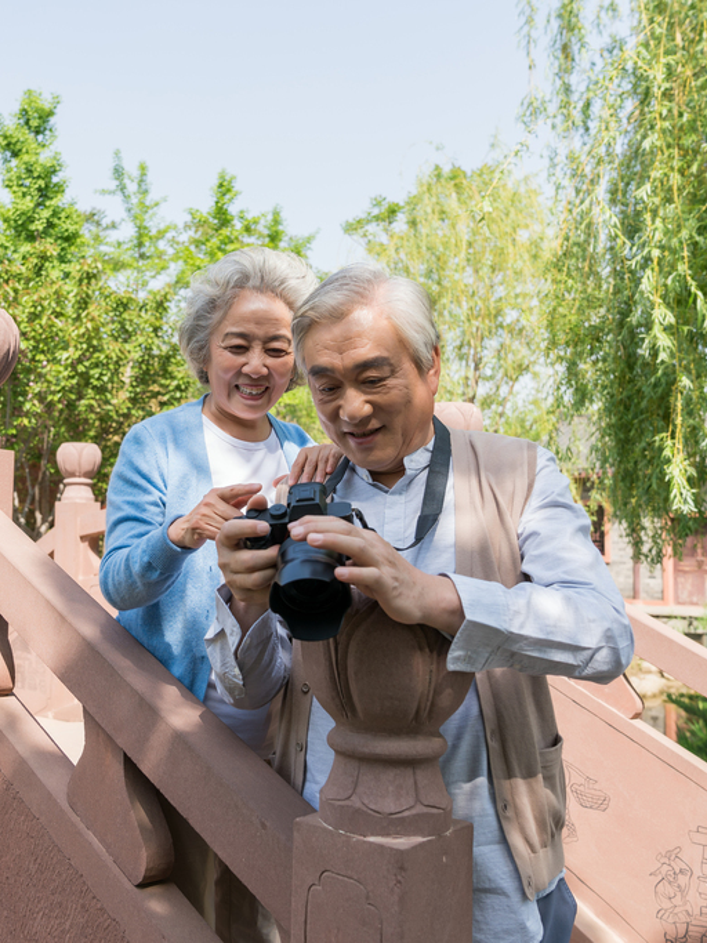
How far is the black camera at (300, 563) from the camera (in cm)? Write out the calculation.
Edges: (297, 483), (298, 639)
Actual span ≈ 18.2 cm
Span in the image = √((298 - 297)² + (639 - 483)²) = 156 px
Focal length ≈ 910 px
Distance = focal length × actual span / span in the image = 910 × 18.2 / 156 = 106.2 cm
